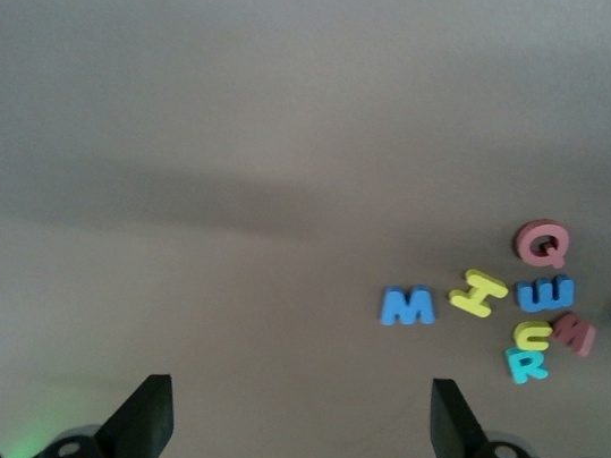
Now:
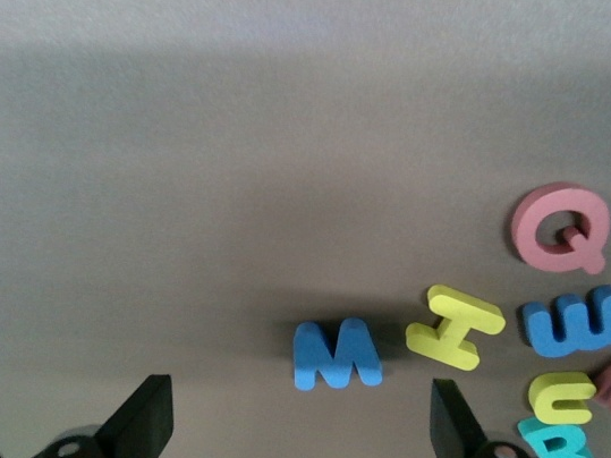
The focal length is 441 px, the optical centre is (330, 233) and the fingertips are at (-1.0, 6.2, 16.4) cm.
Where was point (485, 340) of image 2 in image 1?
[495, 301]
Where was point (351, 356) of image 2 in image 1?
[418, 307]
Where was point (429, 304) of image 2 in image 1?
[466, 279]
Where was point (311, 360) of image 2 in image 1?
[393, 309]
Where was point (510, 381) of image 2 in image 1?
[505, 325]
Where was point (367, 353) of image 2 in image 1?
[427, 305]
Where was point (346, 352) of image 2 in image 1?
[415, 304]
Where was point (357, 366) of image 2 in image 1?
[421, 312]
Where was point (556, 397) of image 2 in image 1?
[529, 334]
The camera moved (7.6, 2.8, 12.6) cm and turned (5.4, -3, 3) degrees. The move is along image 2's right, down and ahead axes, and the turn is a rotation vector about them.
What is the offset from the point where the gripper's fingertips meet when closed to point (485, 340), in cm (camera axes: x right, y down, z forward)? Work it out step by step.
In image 1: (495, 301)
Lens distortion: small
Corrected for the turn = (495, 301) rotated by (-5.4, 3, -3) degrees = (530, 336)
Shift in x = 530 - 485 = 45 px
Pixels from centre = 530 - 330 = 200 px
Depth = (focal length * move right - pixels from centre * move ahead) / shift = (441 * 7.6 - 200 * 12.6) / 45 = (3351.6 - 2520) / 45 = 831.6 / 45 = 18.5 cm
Right of the camera = (x - centre x) * depth / focal length = (485 - 330) * 18.5 / 441 = 6.5 cm
Down from the camera = (y - centre y) * depth / focal length = (340 - 233) * 18.5 / 441 = 4.5 cm
From the fingertips = (right, down, depth) - fingertips = (6.5, 4.5, 18.5) - (-1.0, 6.2, 16.4) = (7.5, -1.7, 2.1) cm
Between the fingers? no
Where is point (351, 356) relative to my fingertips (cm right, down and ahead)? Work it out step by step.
In image 1: (418, 307)
Lens distortion: small
Corrected for the turn = (418, 307) rotated by (-5.4, 3, -3) degrees = (449, 346)
Shift in x = 449 - 351 = 98 px
Pixels from centre = 449 - 330 = 119 px
Depth = (focal length * move right - pixels from centre * move ahead) / shift = (441 * 7.6 - 119 * 12.6) / 98 = (3351.6 - 1499.4) / 98 = 1852.2 / 98 = 18.9 cm
Right of the camera = (x - centre x) * depth / focal length = (351 - 330) * 18.9 / 441 = 0.9 cm
Down from the camera = (y - centre y) * depth / focal length = (356 - 233) * 18.9 / 441 = 5.3 cm
From the fingertips = (right, down, depth) - fingertips = (0.9, 5.3, 18.9) - (-1.0, 6.2, 16.4) = (1.9, -0.9, 2.5) cm
Between the fingers? no
